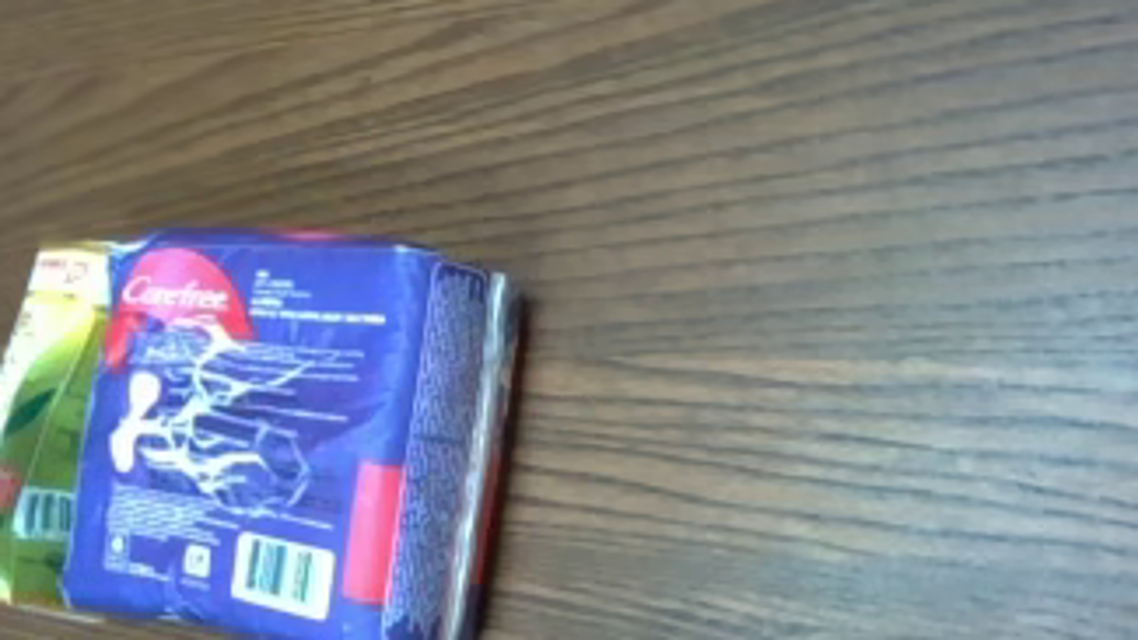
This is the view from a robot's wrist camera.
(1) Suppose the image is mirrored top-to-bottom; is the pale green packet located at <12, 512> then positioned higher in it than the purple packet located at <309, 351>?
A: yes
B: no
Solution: A
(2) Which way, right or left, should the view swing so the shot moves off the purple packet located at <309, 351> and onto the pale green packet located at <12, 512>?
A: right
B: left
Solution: B
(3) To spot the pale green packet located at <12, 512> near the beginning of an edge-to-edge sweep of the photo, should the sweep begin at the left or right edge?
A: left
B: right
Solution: A
